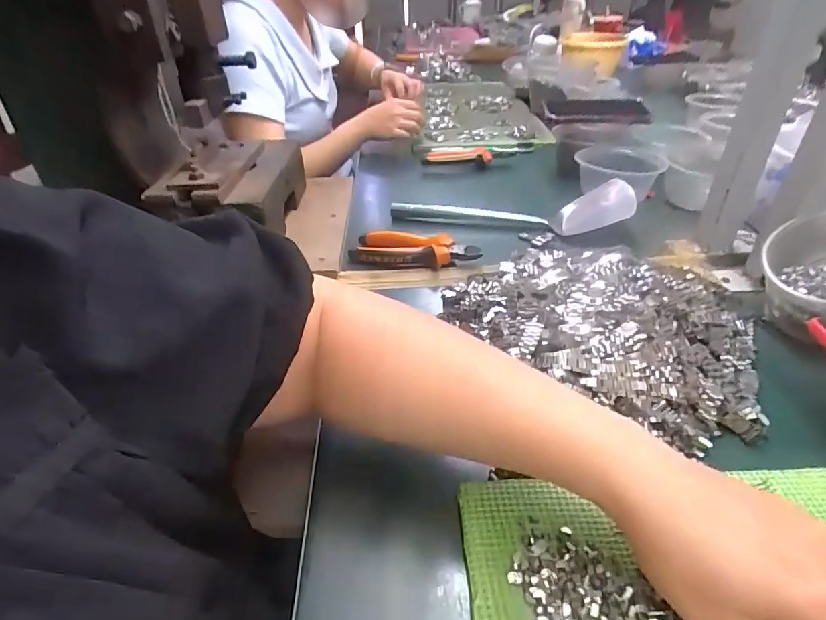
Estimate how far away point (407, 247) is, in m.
0.528
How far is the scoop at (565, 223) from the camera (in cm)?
61.6
